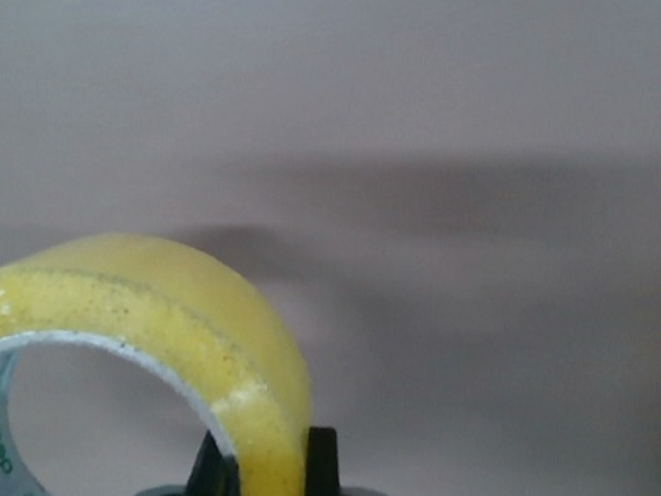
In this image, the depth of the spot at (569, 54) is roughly 23 cm.
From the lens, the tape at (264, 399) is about 13 cm away.
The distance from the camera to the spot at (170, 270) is 14 cm.
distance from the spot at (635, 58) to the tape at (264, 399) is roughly 19 cm
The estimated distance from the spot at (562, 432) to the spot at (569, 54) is 17 cm.
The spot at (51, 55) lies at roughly 23 cm from the camera.
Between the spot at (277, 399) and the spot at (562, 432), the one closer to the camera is the spot at (277, 399).
